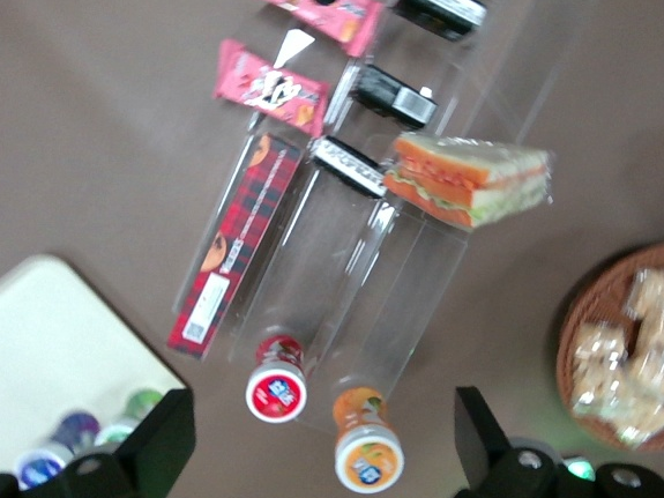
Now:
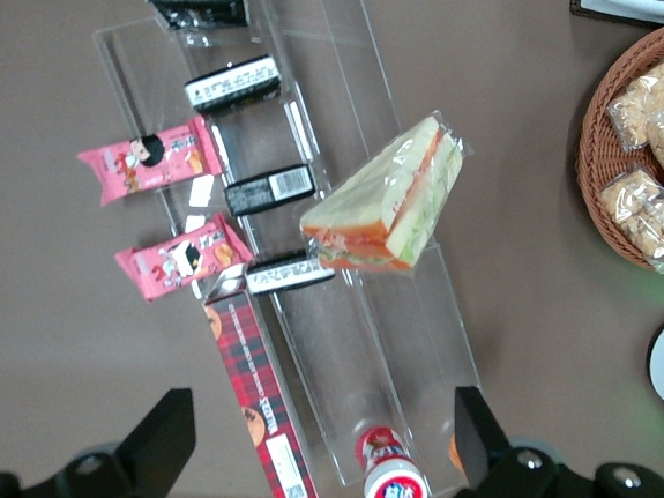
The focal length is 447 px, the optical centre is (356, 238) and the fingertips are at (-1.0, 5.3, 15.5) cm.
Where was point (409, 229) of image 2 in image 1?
[491, 200]
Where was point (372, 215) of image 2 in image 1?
[482, 165]
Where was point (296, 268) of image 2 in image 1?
[360, 167]
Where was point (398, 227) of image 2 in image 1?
[487, 191]
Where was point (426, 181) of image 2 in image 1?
[519, 186]
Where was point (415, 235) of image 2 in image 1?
[490, 208]
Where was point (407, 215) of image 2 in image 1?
[496, 191]
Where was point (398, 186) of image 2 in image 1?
[510, 166]
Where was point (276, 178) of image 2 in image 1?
[407, 92]
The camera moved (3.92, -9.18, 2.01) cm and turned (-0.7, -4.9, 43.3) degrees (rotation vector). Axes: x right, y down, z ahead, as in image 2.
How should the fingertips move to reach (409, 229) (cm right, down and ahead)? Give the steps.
Same point in image 1: (491, 200)
Lens distortion: small
With the camera's turn undone = (491, 200) rotated by (0.7, 4.9, -43.3) degrees = (463, 95)
Disparity in y = 95 - 229 = -134 px
Pixels from centre = 95 - 238 = -143 px
Depth = (focal length * move down - pixels from centre * move ahead) / disparity = (447 * (-9.18) - (-143) * 2.01) / (-134) = (-4103.46 - (-287.43)) / (-134) = -3816.03 / (-134) = 28.5 cm
Right of the camera = (x - centre x) * depth / focal length = (409 - 356) * 28.5 / 447 = 3.4 cm
Down from the camera = (y - centre y) * depth / focal length = (229 - 238) * 28.5 / 447 = -0.6 cm
Offset = (right, down, depth) - fingertips = (3.4, -0.6, 28.5) - (-1.0, 5.3, 15.5) = (4.4, -5.9, 13.0) cm
Is that point where the fingertips would close? no
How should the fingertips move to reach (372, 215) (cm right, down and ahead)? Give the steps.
Same point in image 1: (482, 165)
Lens distortion: small
With the camera's turn undone = (482, 165) rotated by (0.7, 4.9, -43.3) degrees = (432, 76)
Disparity in y = 76 - 215 = -139 px
Pixels from centre = 76 - 238 = -162 px
Depth = (focal length * move down - pixels from centre * move ahead) / disparity = (447 * (-9.18) - (-162) * 2.01) / (-139) = (-4103.46 - (-325.62)) / (-139) = -3777.84 / (-139) = 27.2 cm
Right of the camera = (x - centre x) * depth / focal length = (372 - 356) * 27.2 / 447 = 1.0 cm
Down from the camera = (y - centre y) * depth / focal length = (215 - 238) * 27.2 / 447 = -1.4 cm
Offset = (right, down, depth) - fingertips = (1.0, -1.4, 27.2) - (-1.0, 5.3, 15.5) = (2.0, -6.7, 11.7) cm
Is that point where the fingertips would close? no
